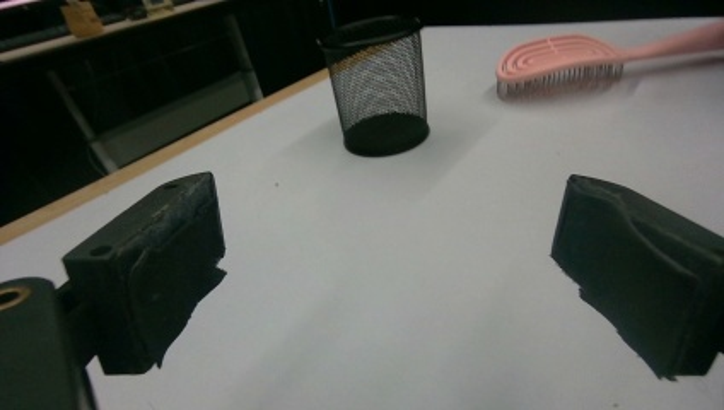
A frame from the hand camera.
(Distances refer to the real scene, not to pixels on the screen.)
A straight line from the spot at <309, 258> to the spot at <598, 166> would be 21.4 cm long.
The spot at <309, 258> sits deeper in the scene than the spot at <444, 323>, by 5.7 cm.
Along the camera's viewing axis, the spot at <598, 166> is 26.5 cm out.
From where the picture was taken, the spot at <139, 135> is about 160.3 cm away.
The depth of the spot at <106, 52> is 98.9 cm.
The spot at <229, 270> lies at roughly 24.6 cm from the camera.
